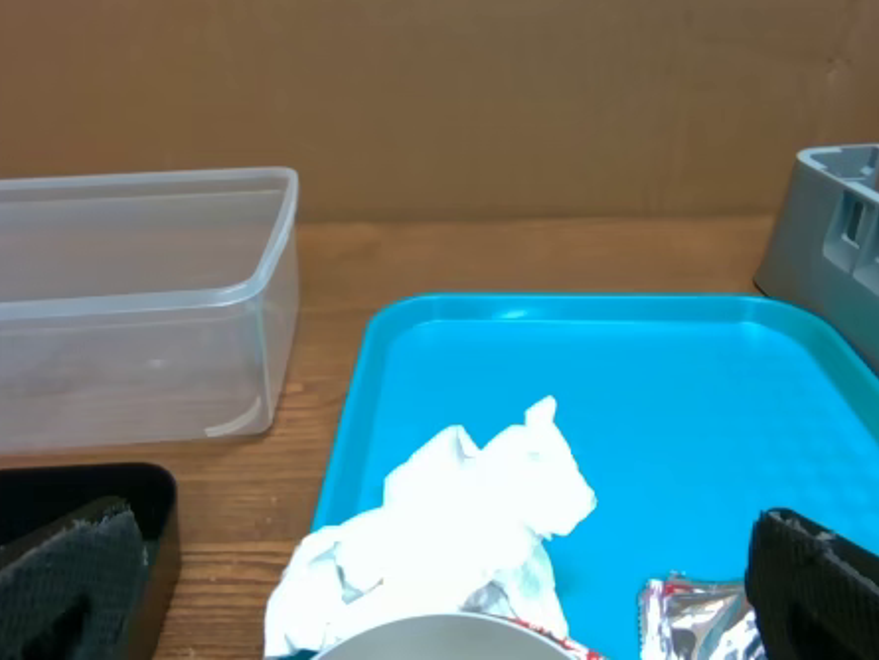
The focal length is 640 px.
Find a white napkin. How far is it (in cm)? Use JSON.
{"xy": [441, 552], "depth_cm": 23.9}
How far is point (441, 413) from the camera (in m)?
0.371
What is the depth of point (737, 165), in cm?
60.1
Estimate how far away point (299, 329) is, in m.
0.460
